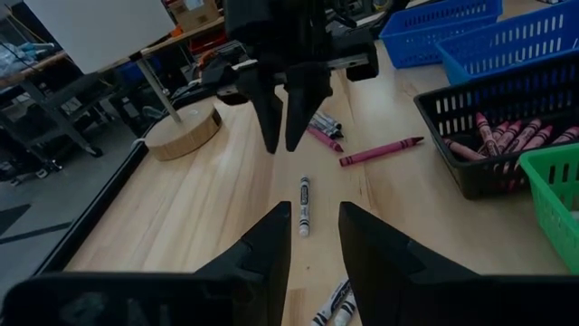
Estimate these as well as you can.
In this picture, how far from the camera is the pinkish-red crayon at (380,150)?
A. 7 inches
B. 4 inches
C. 2 inches
D. 13 inches
D

What's the distance from my viewpoint to the lone crayon at (303,207)?
A. 4 inches
B. 12 inches
C. 7 inches
B

what depth is the spot at pixel (250,122) at
A. 20 inches
B. 9 inches
A

